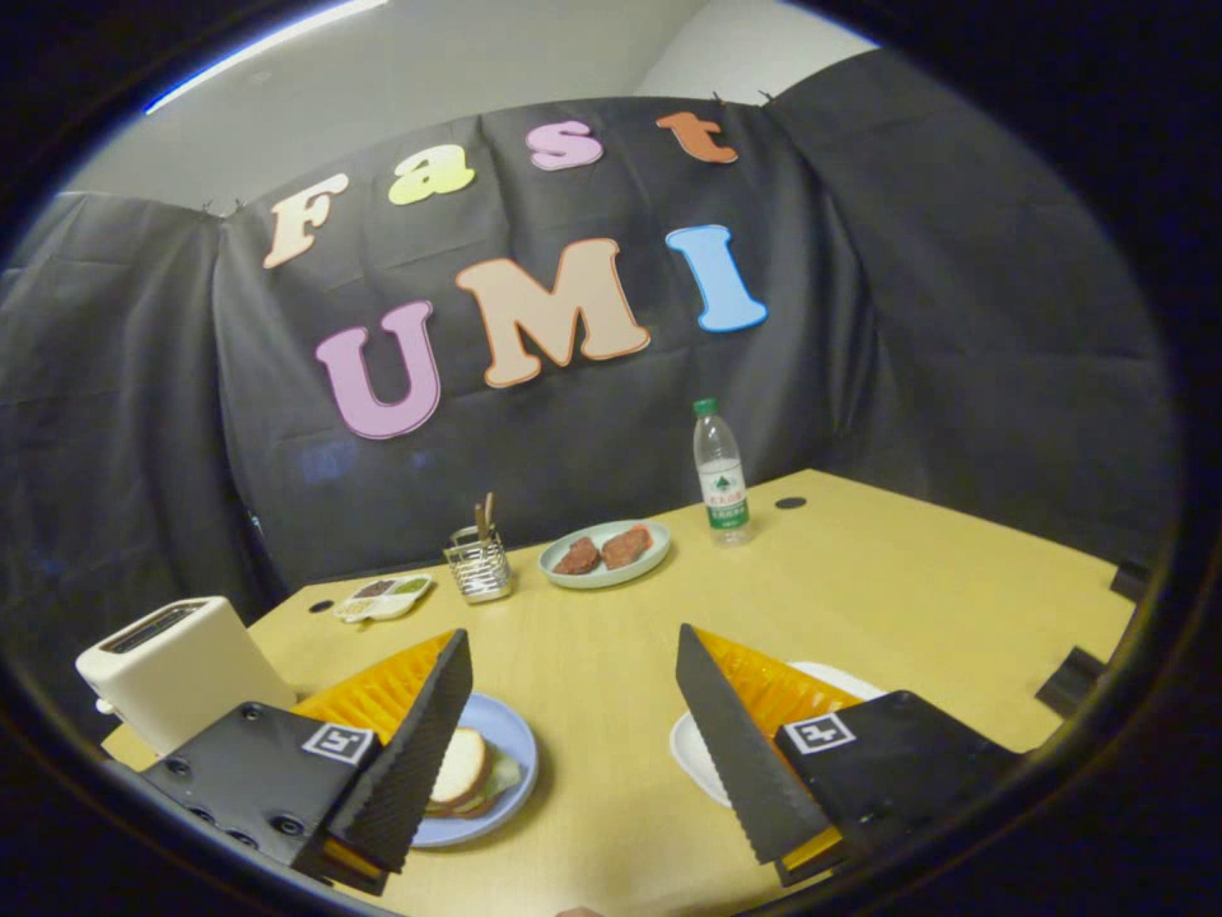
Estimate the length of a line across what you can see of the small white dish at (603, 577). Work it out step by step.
True size ≈ 20.7 cm
Edges: (542, 570), (670, 538)
Size in pixels = √((670 - 542)² + (570 - 538)²) = 132 px
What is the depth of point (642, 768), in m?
0.221
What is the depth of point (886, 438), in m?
0.851
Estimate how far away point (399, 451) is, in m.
0.898
